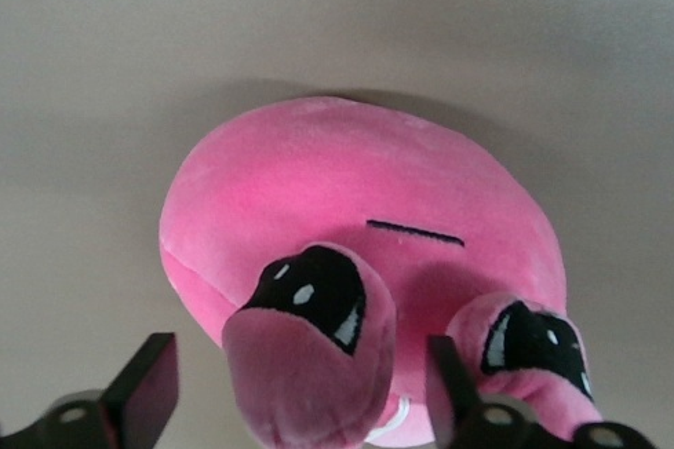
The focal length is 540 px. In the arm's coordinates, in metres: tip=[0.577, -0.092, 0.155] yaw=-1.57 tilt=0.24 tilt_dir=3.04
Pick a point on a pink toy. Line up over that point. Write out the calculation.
Pink toy: at (337, 232)
Where the gripper would land: (300, 374)
Gap right in the picture ≈ 0.011 m
Gap up in the picture ≈ 0.035 m
Picture right, in the arm's axes = (cos(yaw), sin(yaw)) = (cos(-1.57), sin(-1.57)) = (0.001, -1.000)
Picture up, in the arm's axes = (-sin(yaw), cos(yaw)) = (1.000, 0.001)
Move = gap right × picture right + gap up × picture up = 0.011 × (0.001, -1.000) + 0.035 × (1.000, 0.001) = (0.035, -0.011) m
Target = tip + move = (0.577, -0.092) + (0.035, -0.011) = (0.612, -0.103) m
Distance to move = √(0.035² + (-0.011)²) = 0.037 m
Lined up before moving (within 0.02 m)? 0.037 ≥ 0.02, so no
